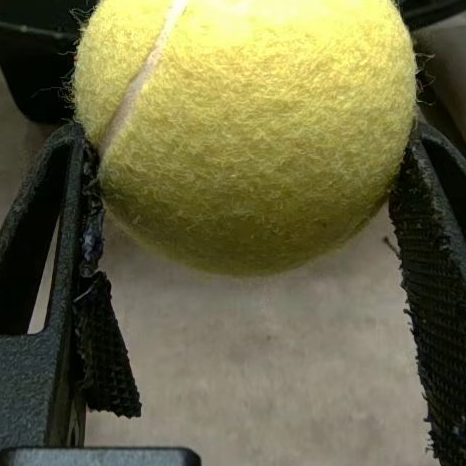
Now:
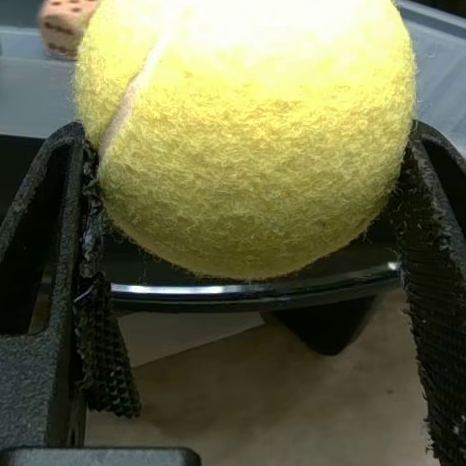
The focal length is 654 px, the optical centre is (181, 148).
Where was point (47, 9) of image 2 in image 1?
out of view
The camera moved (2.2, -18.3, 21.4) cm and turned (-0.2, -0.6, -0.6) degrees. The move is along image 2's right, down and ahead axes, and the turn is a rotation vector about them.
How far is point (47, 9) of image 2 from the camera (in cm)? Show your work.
Match in image 1: out of view, so can't triangulate
Depth ≈ 55.0 cm
